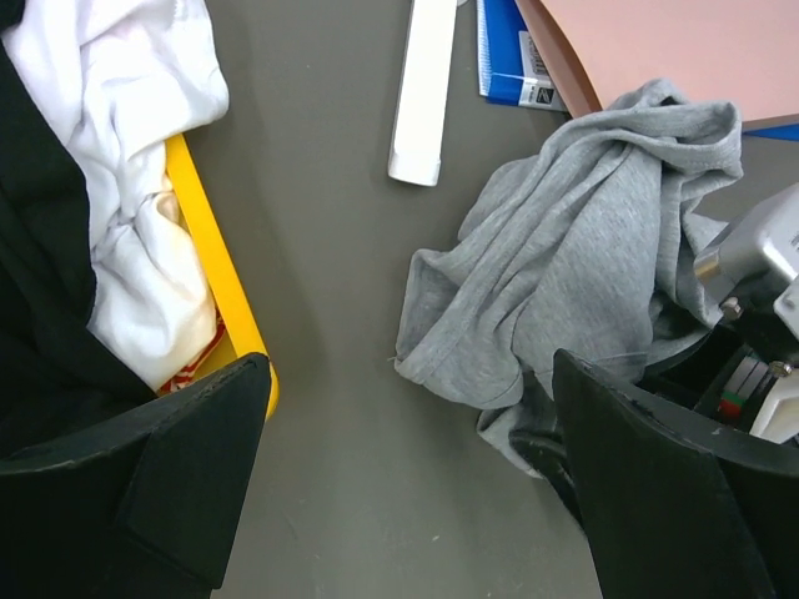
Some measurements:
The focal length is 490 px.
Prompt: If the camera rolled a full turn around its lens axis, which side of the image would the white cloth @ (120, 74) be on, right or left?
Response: left

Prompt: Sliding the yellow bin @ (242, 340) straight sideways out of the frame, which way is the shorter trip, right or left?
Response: left

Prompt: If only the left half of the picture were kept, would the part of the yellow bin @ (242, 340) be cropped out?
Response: no

